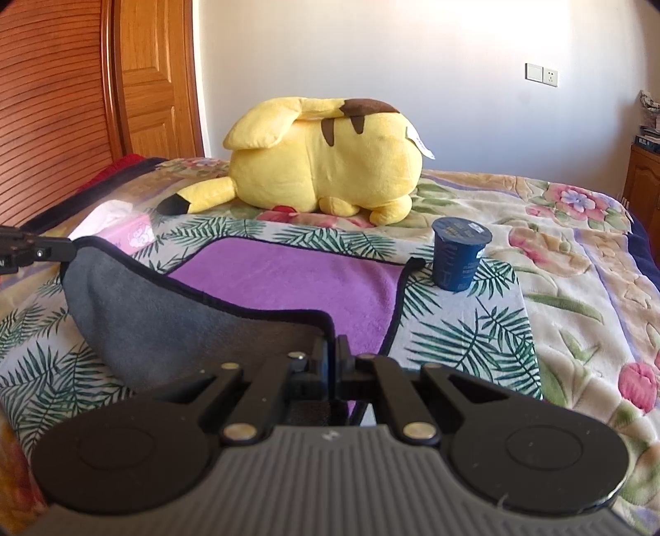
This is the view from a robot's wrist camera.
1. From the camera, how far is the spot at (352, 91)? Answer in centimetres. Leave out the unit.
134.2
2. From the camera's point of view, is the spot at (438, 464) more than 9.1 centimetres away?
No.
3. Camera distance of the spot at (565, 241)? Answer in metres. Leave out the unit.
0.447
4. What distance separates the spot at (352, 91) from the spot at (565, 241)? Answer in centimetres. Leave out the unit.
127.3
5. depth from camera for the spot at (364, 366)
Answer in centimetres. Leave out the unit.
9.5
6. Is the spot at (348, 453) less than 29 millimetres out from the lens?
No.
